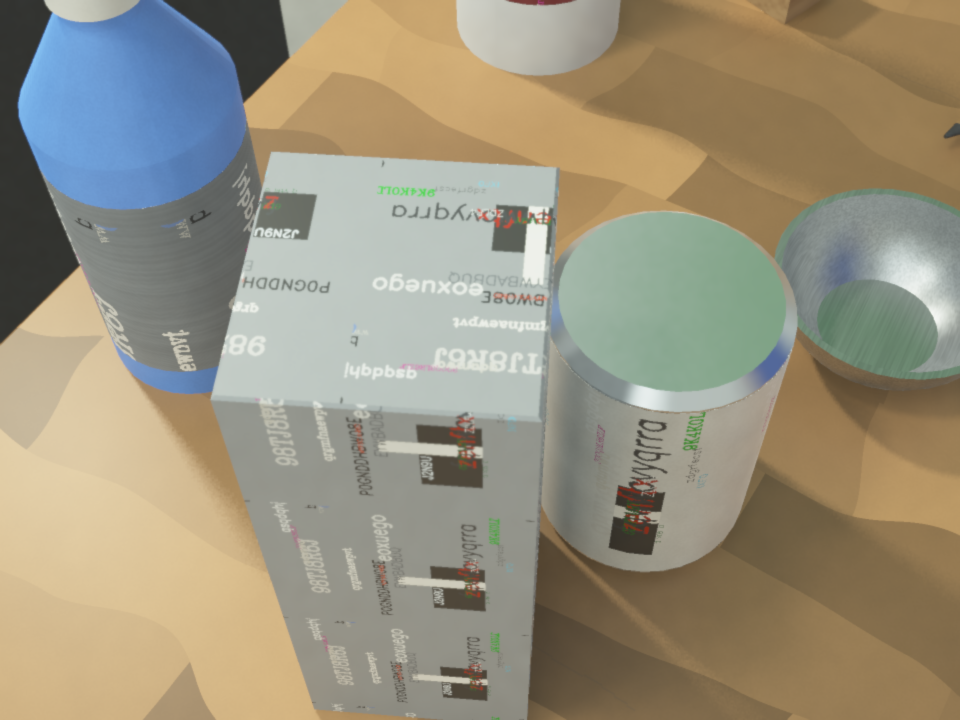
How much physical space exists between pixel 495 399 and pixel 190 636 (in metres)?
0.214

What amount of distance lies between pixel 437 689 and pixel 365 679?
0.022 metres

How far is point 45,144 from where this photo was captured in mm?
394

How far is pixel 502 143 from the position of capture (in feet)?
1.853

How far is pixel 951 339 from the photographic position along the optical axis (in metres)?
0.493

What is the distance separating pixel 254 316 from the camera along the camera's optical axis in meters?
0.280

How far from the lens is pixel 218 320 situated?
1.513 ft

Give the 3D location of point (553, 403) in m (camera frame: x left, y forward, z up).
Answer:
(-0.022, 0.396, -0.013)

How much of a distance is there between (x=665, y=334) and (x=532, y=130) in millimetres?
222

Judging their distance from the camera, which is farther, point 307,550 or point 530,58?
point 530,58

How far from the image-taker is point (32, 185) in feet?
2.777

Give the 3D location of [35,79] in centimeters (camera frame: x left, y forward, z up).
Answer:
(13.5, 39.3, 8.5)

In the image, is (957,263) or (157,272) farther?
(957,263)

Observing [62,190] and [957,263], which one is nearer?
[62,190]

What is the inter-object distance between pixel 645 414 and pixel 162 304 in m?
0.180

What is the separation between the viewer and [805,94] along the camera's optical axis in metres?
0.580

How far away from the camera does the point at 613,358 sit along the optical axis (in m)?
0.365
